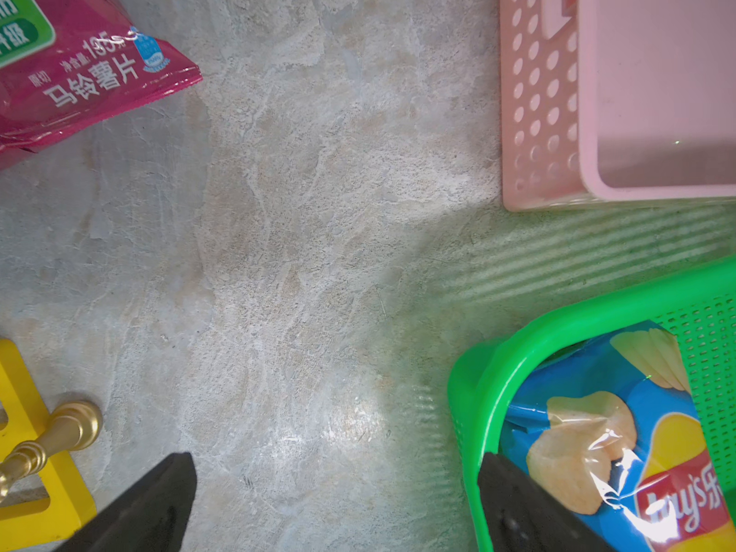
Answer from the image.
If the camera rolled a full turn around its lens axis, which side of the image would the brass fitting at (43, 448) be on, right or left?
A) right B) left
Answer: B
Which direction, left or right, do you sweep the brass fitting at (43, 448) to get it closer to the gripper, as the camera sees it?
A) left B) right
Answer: B
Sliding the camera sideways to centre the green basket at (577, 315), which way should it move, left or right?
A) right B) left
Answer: A
